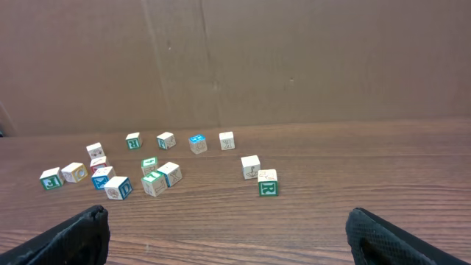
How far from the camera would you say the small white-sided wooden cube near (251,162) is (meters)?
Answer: 0.419 m from the camera.
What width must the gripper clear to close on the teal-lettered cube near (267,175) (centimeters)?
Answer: Roughly 2.9 cm.
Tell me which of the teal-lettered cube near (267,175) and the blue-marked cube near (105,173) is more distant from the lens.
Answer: The blue-marked cube sits farther back.
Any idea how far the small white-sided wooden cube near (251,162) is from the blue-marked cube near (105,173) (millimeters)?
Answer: The distance is about 279 mm.
